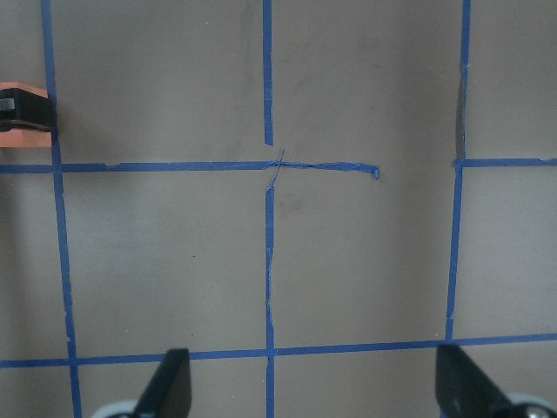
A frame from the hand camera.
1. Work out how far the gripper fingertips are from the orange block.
The gap is 38.7 cm.
